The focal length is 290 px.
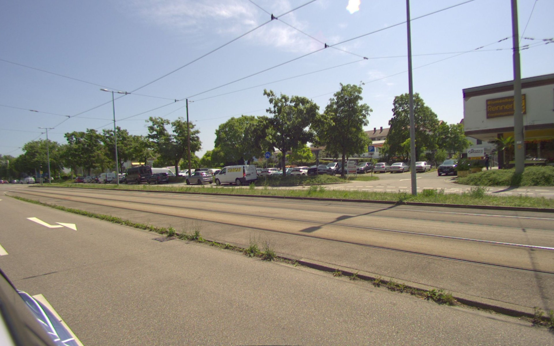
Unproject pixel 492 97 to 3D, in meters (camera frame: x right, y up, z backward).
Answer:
(16.96, 5.59, -22.15)

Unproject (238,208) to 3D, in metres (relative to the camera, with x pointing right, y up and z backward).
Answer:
(-1.39, -1.44, -11.63)

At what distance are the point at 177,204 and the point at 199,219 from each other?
5.70m

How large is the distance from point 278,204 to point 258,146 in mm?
18694

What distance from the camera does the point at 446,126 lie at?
65899mm

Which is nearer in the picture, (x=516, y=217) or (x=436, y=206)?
(x=516, y=217)

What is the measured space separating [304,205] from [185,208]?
5.19 m

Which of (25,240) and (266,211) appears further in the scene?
(266,211)

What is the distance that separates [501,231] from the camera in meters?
5.98

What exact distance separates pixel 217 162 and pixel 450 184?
5107 centimetres

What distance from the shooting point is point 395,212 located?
29.6 feet

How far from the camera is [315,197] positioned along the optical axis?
1253cm

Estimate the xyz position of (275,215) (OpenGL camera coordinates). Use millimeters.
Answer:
(83, -1402, -9570)

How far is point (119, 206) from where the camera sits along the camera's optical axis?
14.7 m

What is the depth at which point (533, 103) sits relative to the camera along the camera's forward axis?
20.6 meters

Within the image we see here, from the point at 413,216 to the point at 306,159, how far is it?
1880 inches

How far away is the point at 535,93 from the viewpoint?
2051 cm

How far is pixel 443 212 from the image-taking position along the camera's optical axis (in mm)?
8659

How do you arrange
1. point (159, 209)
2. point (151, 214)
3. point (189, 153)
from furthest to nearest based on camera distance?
point (189, 153) → point (159, 209) → point (151, 214)

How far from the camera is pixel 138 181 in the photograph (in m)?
42.0

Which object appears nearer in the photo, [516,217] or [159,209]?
[516,217]

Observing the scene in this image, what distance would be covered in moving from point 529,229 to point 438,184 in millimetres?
14646

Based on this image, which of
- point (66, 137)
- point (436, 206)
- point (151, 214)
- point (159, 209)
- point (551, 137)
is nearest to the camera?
point (436, 206)
